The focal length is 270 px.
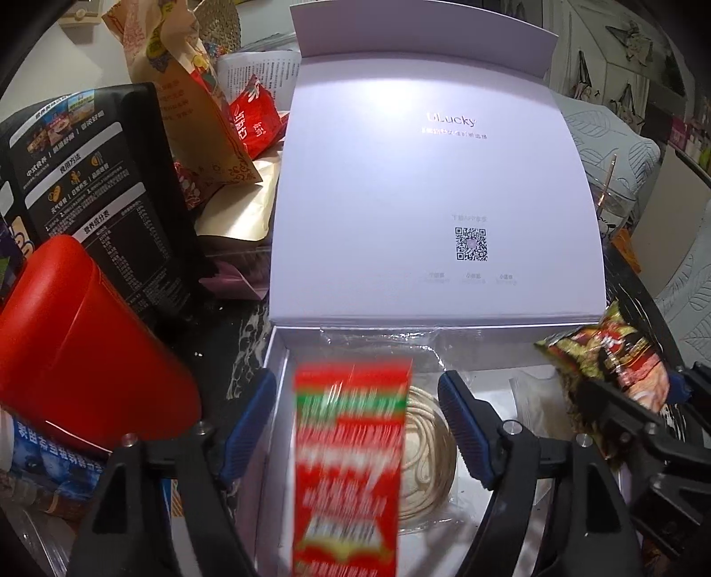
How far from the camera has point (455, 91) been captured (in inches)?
5.70

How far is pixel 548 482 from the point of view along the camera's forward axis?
11.4 cm

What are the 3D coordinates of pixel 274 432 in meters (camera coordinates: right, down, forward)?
(-0.043, 0.071, 0.130)

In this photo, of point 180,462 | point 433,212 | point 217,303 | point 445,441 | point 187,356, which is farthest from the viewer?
point 217,303

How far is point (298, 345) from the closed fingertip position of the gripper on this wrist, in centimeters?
3.8

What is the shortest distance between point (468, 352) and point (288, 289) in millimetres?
111

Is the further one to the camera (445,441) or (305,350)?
(305,350)

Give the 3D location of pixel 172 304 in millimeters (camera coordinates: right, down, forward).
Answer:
(-147, 3, 186)

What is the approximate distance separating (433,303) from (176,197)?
18.6cm

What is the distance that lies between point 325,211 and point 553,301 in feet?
0.475

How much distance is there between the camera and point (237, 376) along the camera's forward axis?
18.8 centimetres

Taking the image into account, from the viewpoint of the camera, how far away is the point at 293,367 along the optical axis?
161mm

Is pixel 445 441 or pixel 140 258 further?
pixel 140 258

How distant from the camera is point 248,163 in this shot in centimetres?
18.8

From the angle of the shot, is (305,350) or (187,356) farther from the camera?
(187,356)

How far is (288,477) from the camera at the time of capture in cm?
13.6

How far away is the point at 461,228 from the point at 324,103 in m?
0.126

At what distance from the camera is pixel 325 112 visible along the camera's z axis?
0.151 metres

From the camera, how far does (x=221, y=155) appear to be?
174mm

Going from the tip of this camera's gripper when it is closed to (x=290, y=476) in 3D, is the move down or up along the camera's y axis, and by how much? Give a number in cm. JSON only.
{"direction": "down", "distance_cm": 7.1}

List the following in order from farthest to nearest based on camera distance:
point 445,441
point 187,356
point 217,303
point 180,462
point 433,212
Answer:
point 217,303 → point 187,356 → point 433,212 → point 445,441 → point 180,462

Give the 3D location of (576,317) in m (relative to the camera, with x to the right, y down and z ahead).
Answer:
(0.140, 0.011, 0.130)

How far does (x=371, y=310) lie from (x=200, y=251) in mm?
151

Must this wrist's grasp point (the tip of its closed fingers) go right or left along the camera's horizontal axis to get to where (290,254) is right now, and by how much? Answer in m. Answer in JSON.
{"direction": "left", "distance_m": 0.035}

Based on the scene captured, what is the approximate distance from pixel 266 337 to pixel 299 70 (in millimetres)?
222

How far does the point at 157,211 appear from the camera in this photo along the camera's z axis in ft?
0.483

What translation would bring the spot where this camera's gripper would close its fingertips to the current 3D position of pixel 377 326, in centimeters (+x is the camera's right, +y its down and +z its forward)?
(1.2, -2.1, 0.9)
